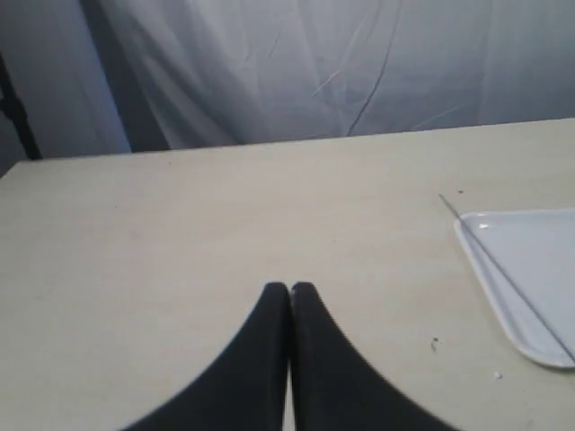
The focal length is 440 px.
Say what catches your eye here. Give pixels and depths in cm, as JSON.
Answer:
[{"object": "tray", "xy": [530, 270], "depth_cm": 41.5}, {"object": "skewer", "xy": [503, 270], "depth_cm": 41.6}]

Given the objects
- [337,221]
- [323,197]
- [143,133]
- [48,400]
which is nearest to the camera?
[48,400]

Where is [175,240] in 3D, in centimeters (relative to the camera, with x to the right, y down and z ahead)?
(-12.5, 5.1, 49.9)

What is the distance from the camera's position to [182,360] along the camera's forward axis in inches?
14.26

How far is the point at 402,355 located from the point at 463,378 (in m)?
0.04

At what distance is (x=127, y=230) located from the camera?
520mm

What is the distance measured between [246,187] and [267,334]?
501 millimetres

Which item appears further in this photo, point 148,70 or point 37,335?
point 148,70

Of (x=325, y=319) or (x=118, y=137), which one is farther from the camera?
(x=118, y=137)

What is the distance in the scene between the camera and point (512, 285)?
40.1 cm

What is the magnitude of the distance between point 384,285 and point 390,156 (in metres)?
0.25

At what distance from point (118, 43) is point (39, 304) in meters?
0.55

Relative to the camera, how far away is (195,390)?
0.07 m

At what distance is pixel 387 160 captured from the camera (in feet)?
2.02

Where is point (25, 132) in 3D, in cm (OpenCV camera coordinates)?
(-43.8, -10.6, 75.1)

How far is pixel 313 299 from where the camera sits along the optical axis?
10.4 cm

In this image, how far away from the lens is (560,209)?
1.593ft

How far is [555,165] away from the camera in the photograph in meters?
0.57
